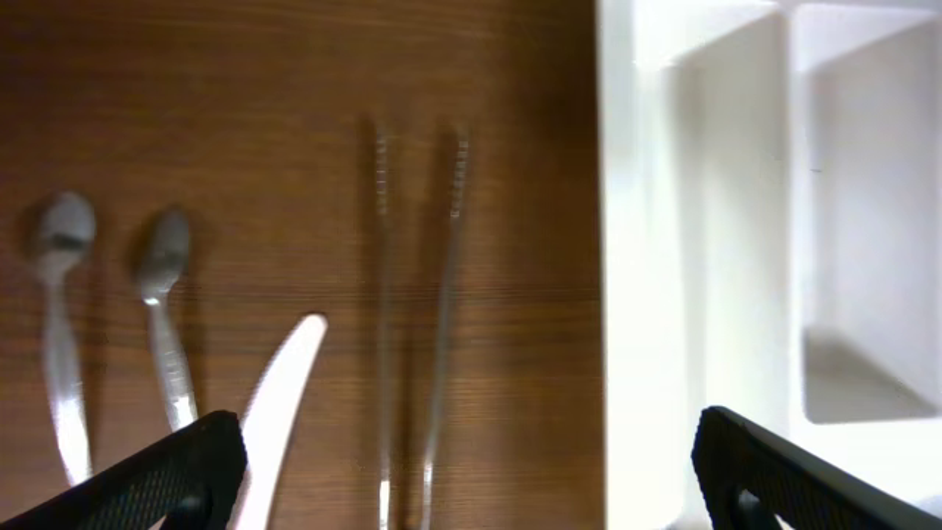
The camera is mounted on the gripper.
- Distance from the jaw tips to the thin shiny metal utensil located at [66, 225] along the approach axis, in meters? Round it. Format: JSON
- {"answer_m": 0.14}
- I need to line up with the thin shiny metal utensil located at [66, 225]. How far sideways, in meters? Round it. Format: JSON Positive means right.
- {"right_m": -0.19}
